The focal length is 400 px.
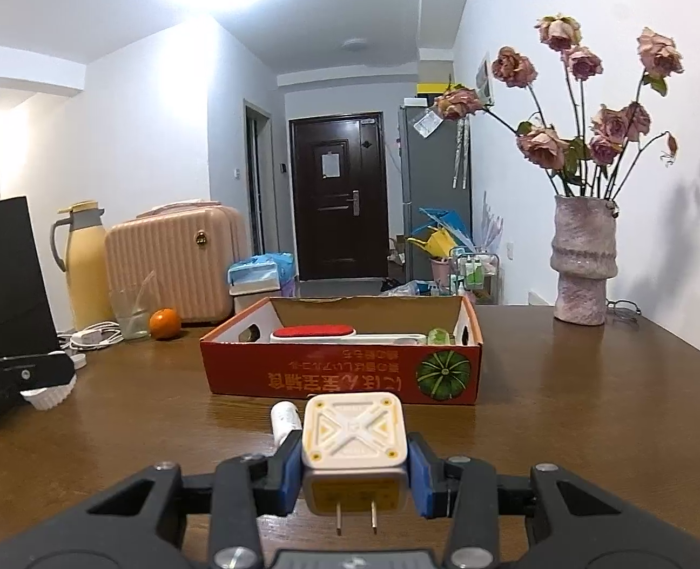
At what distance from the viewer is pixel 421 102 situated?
310.5 centimetres

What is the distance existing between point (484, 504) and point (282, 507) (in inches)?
1.92

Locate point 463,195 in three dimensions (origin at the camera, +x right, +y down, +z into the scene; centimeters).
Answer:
(92.8, -75.2, 319.1)

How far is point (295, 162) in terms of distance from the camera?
199.64 inches

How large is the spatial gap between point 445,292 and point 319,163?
9.884 ft

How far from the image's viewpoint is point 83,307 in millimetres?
809

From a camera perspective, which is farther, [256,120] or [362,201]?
[362,201]

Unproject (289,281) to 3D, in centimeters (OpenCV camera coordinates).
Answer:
(-12.3, -0.7, 81.9)

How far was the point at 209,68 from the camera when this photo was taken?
282.2cm

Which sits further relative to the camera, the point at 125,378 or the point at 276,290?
the point at 276,290

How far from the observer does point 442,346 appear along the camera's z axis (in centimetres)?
40.8

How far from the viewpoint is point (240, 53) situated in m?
3.416

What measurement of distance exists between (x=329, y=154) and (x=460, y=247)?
290.2cm

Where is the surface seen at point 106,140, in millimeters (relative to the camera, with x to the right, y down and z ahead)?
(-2128, -1360, 2927)

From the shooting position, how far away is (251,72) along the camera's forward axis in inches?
148.21

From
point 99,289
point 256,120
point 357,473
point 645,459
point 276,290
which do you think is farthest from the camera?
point 256,120

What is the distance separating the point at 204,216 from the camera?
74.6cm

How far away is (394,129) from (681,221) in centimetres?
464.7

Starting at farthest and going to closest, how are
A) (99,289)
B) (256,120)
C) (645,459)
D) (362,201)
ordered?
(362,201) → (256,120) → (99,289) → (645,459)

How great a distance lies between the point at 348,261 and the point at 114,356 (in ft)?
15.175

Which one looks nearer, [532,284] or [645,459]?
[645,459]

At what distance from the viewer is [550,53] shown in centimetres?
116.4

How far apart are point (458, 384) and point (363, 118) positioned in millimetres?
4989
